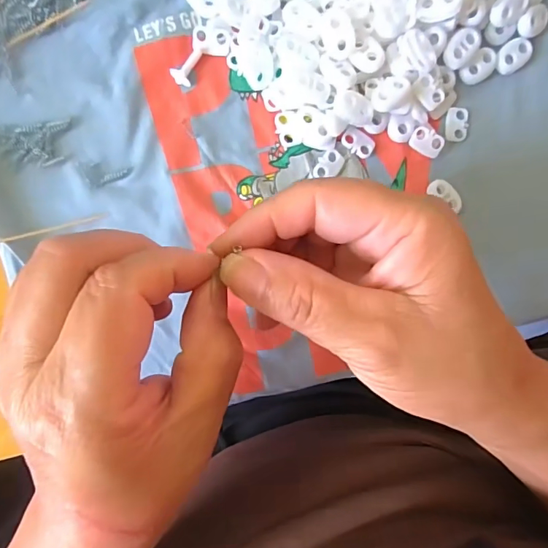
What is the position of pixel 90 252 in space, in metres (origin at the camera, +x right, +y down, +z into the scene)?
(-0.055, -0.006, 0.135)

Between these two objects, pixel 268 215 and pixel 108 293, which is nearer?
pixel 108 293

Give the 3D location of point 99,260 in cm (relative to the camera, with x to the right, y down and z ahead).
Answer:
(-5.3, -0.4, 13.6)

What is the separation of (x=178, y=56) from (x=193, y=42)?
10 mm

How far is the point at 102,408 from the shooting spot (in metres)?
0.120

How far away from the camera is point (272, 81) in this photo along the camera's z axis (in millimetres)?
242

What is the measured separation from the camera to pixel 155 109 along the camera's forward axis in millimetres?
237

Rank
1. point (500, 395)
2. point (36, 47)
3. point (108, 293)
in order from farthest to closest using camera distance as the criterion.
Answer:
point (36, 47)
point (500, 395)
point (108, 293)

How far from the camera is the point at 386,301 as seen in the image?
143 mm

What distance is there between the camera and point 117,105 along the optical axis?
0.235 metres

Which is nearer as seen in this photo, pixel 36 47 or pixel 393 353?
pixel 393 353

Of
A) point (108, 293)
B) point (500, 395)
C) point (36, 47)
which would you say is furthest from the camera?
point (36, 47)

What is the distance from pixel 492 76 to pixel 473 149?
0.135 ft

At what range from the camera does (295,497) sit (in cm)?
24.8

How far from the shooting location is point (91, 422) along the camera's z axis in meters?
0.119

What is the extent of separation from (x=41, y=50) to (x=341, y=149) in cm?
15.9

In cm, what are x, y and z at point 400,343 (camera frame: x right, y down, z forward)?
(4.0, 2.2, 14.0)

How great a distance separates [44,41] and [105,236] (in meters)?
0.149

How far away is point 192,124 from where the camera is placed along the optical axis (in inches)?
9.42

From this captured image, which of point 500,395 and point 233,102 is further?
point 233,102

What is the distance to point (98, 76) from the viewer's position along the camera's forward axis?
0.234m

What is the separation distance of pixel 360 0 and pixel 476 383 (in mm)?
196
